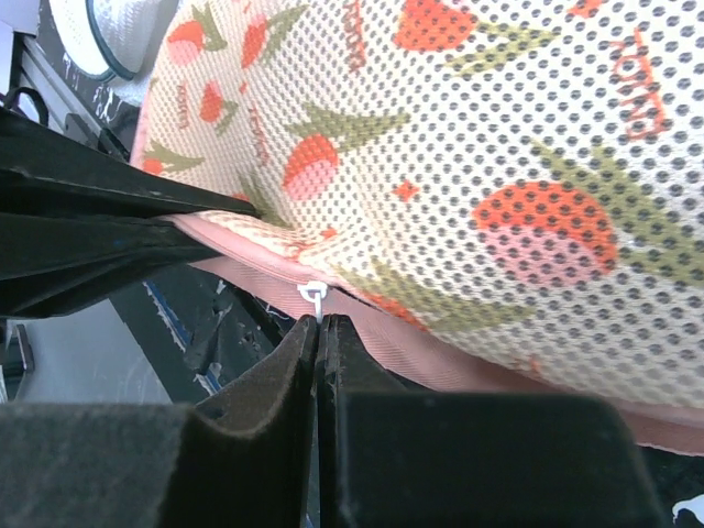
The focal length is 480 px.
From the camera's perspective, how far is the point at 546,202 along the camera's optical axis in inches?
4.11

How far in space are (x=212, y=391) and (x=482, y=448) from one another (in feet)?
1.015

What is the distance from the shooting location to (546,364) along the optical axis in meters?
0.107

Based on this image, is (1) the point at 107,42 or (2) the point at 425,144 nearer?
(2) the point at 425,144

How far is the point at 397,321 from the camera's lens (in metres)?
0.134

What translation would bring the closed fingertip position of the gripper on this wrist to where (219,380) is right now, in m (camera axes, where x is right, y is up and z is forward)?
(-0.078, -0.058, 0.166)

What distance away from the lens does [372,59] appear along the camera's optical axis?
0.132 metres

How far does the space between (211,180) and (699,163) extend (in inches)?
5.93

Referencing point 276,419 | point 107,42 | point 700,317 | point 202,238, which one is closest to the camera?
point 276,419

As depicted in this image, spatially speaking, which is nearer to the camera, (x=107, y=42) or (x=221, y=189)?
(x=221, y=189)

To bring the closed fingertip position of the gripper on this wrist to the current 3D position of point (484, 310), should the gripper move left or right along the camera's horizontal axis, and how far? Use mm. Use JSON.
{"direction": "right", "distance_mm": 41}

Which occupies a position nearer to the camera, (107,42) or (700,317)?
(700,317)

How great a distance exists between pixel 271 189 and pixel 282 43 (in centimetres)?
4.9

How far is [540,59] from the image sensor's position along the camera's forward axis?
0.110m

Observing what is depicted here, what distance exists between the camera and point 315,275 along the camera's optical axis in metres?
0.135

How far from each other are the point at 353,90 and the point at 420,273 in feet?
0.188

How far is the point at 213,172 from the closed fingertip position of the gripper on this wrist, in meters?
0.076

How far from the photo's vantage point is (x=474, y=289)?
112mm

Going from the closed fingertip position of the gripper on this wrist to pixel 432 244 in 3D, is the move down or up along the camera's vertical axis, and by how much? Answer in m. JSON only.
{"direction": "up", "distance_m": 0.023}

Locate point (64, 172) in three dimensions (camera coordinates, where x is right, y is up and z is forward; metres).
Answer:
(-0.078, 0.025, 0.127)

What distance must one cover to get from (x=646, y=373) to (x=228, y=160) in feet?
0.482

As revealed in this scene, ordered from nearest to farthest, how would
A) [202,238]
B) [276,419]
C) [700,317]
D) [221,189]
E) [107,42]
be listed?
[276,419], [700,317], [202,238], [221,189], [107,42]

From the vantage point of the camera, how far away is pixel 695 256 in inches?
3.53

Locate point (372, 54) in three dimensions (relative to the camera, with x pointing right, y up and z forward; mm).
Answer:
(6, 58, 132)

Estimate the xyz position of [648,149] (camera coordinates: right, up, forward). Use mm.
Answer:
(59, 23, 94)

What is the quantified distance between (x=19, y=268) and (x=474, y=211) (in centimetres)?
11.2

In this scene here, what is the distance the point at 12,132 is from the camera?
0.393 ft
